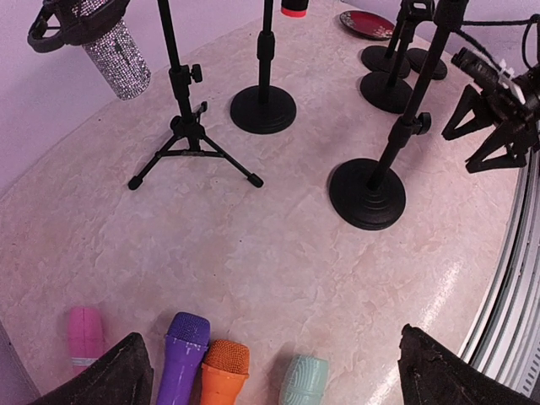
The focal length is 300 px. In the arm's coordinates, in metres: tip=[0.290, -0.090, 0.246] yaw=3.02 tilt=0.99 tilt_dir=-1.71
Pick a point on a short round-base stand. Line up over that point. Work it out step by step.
Short round-base stand: at (369, 210)
Where the gripper would land: (269, 358)
Gap right in the image ≈ 0.135 m
Gap up in the image ≈ 0.180 m
Image right, in the arm's axes = (cos(yaw), sin(yaw)) = (cos(3.02), sin(3.02)) = (-0.993, 0.121)
Image up, in the arm's axes = (-sin(yaw), cos(yaw)) = (-0.121, -0.993)
Move = gap right · image right + gap up · image up = 0.135 · (-0.993, 0.121) + 0.180 · (-0.121, -0.993) = (-0.156, -0.162) m
Goal = tip + move = (0.290, -0.090) + (-0.156, -0.162) = (0.134, -0.252) m
Distance to move = √((-0.156)² + (-0.162)²) = 0.225 m
Lined up before the move (within 0.02 m)? 0.225 ≥ 0.02, so no
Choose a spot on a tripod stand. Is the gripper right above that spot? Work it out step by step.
Tripod stand: at (186, 126)
Where the gripper would land: (269, 358)
Gap right in the image ≈ -0.104 m
Gap up in the image ≈ 0.267 m
Image right, in the arm's axes = (cos(yaw), sin(yaw)) = (cos(3.02), sin(3.02)) = (-0.993, 0.121)
Image up, in the arm's axes = (-sin(yaw), cos(yaw)) = (-0.121, -0.993)
Move = gap right · image right + gap up · image up = -0.104 · (-0.993, 0.121) + 0.267 · (-0.121, -0.993) = (0.071, -0.278) m
Goal = tip + move = (0.290, -0.090) + (0.071, -0.278) = (0.361, -0.368) m
Distance to move = √(0.071² + (-0.278)²) = 0.287 m
Lined up (within 0.02 m)? 0.287 ≥ 0.02, so no
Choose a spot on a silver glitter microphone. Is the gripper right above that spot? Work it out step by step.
Silver glitter microphone: at (93, 24)
Where the gripper would land: (269, 358)
Gap right in the image ≈ -0.113 m
Gap up in the image ≈ 0.169 m
Image right, in the arm's axes = (cos(yaw), sin(yaw)) = (cos(3.02), sin(3.02)) = (-0.993, 0.121)
Image up, in the arm's axes = (-sin(yaw), cos(yaw)) = (-0.121, -0.993)
Move = gap right · image right + gap up · image up = -0.113 · (-0.993, 0.121) + 0.169 · (-0.121, -0.993) = (0.092, -0.181) m
Goal = tip + move = (0.290, -0.090) + (0.092, -0.181) = (0.382, -0.271) m
Distance to move = √(0.092² + (-0.181)²) = 0.203 m
Lined up (within 0.02 m)? 0.203 ≥ 0.02, so no
